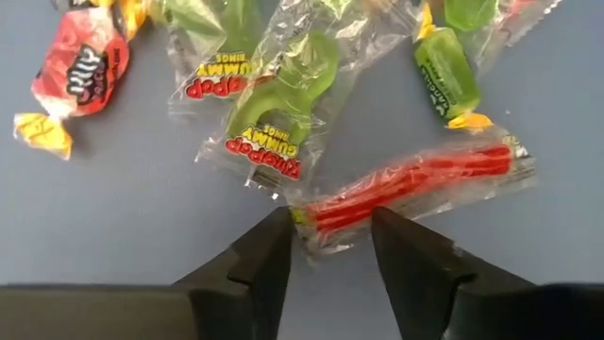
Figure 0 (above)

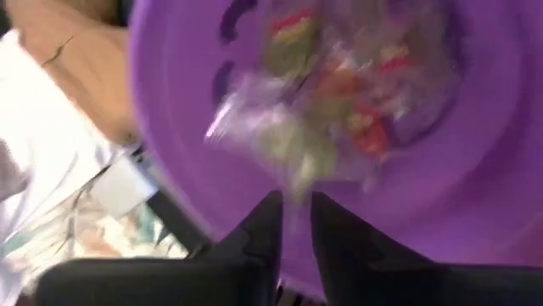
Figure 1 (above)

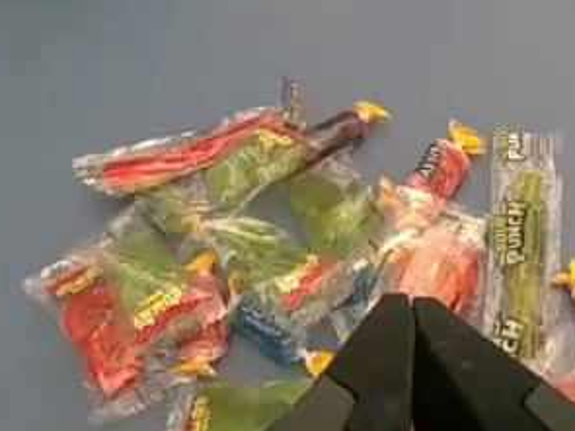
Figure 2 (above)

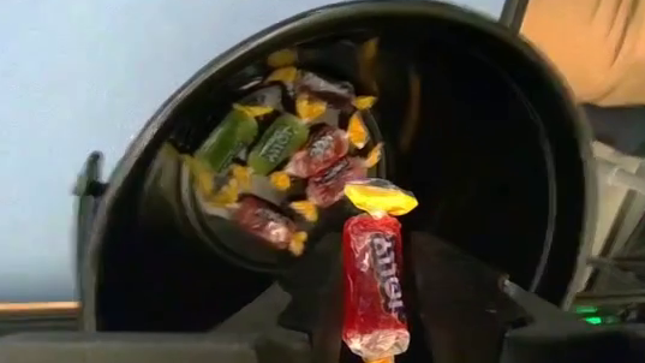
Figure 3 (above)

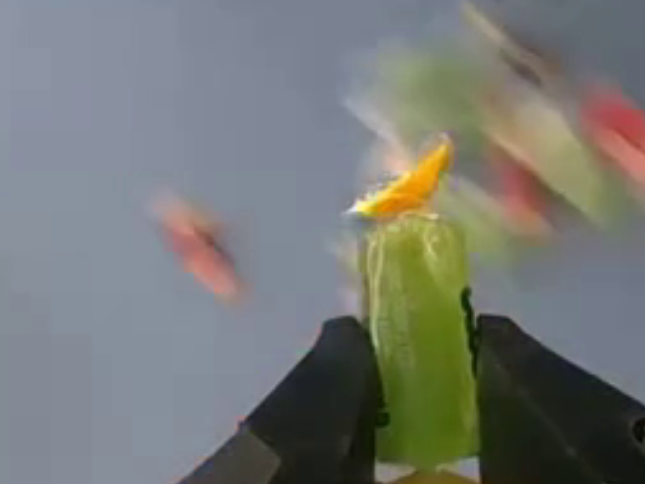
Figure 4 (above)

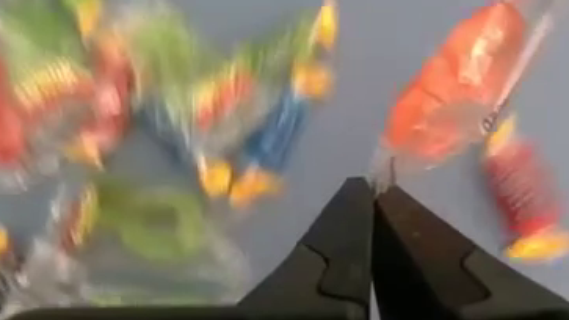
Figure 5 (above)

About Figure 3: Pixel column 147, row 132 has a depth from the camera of 0.08 meters.
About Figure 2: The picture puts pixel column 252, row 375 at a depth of 0.23 meters.
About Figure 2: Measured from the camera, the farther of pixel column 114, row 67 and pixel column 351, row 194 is pixel column 114, row 67.
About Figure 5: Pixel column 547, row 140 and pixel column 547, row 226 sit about 0.03 meters from each other.
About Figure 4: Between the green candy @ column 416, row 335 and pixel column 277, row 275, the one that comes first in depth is the green candy @ column 416, row 335.
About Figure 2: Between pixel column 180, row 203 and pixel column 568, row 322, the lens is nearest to pixel column 568, row 322.
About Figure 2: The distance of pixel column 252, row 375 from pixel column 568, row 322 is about 0.11 meters.
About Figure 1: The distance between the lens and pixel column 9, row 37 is 0.58 meters.
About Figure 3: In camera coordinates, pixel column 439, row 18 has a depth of 0.09 meters.
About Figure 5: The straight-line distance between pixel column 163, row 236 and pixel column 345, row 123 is 0.08 meters.
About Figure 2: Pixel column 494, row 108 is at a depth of 0.27 meters.
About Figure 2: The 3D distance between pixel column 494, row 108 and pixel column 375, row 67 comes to 0.06 meters.
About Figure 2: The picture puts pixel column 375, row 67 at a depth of 0.30 meters.
